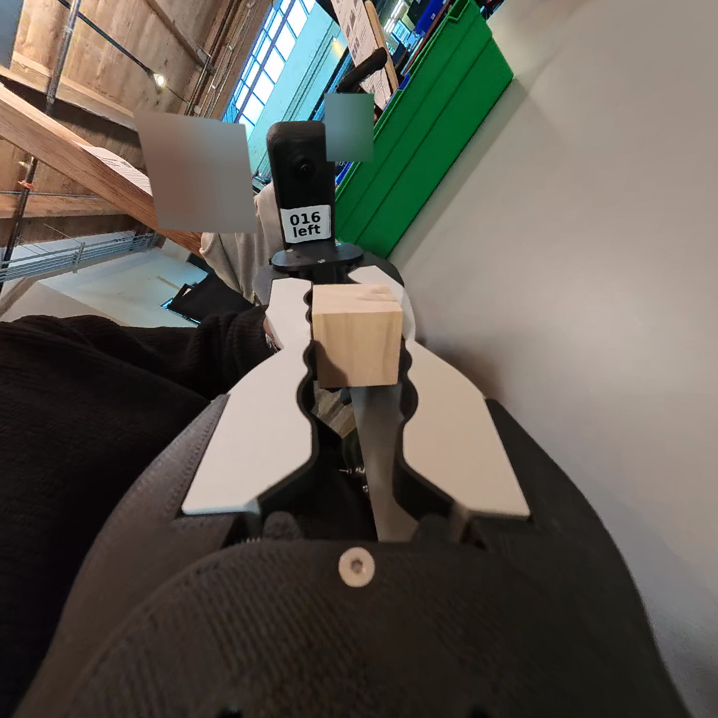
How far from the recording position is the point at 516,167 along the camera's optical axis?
25.5 centimetres

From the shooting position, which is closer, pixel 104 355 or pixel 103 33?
pixel 104 355

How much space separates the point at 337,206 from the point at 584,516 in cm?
40.4

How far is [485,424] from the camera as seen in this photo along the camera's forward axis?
85mm

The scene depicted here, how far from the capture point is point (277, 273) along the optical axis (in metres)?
0.22

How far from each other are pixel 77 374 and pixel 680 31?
0.51 m

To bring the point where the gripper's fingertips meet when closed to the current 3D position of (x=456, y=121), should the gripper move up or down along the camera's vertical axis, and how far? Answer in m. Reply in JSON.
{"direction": "up", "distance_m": 0.288}

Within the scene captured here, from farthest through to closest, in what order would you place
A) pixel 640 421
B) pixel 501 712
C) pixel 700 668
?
pixel 640 421, pixel 700 668, pixel 501 712

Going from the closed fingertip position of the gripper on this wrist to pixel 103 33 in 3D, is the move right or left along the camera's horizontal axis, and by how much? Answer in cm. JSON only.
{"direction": "left", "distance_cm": 251.0}

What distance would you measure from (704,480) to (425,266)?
0.865ft

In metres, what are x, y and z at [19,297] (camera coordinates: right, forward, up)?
(-3.786, 3.357, 0.681)

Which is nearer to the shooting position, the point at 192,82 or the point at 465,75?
the point at 465,75

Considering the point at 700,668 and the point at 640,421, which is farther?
the point at 640,421

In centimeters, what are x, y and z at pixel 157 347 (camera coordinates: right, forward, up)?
(-26.9, 40.1, 1.6)

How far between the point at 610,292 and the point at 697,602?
109mm

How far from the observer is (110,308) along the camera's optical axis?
3.73 metres

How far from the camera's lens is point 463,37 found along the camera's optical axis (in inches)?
13.28

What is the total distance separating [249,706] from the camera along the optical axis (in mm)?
37

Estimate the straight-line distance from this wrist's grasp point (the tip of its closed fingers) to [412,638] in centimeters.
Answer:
11.3

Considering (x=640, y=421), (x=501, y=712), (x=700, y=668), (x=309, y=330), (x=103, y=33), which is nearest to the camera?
(x=501, y=712)

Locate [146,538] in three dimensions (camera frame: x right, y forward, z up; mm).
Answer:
(-40, 57, -34)

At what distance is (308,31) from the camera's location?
16.116 feet

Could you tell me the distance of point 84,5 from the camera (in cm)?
278.4

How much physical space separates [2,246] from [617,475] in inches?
201.98

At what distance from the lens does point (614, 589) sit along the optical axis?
0.05 meters

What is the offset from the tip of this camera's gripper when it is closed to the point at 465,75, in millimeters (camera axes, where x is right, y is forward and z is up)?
(125, 208, 325)

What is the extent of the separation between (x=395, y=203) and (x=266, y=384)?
38.1 centimetres
